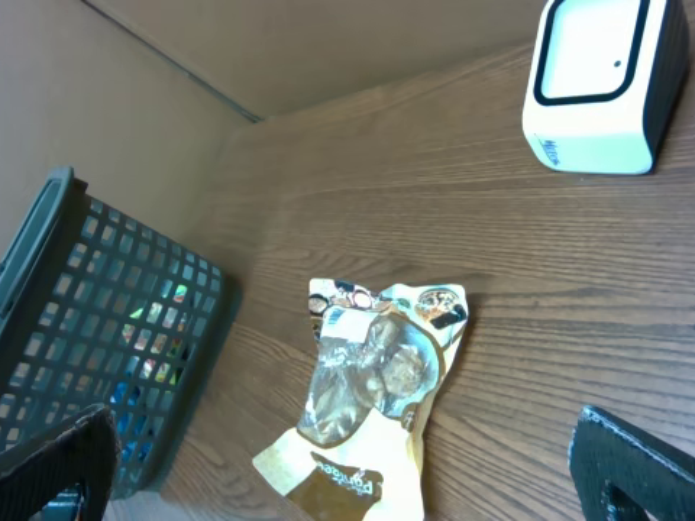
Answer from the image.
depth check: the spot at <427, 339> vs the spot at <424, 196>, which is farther The spot at <424, 196>
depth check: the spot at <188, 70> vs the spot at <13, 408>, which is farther The spot at <188, 70>
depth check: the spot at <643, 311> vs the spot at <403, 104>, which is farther The spot at <403, 104>
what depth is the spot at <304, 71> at ~73.5 centimeters
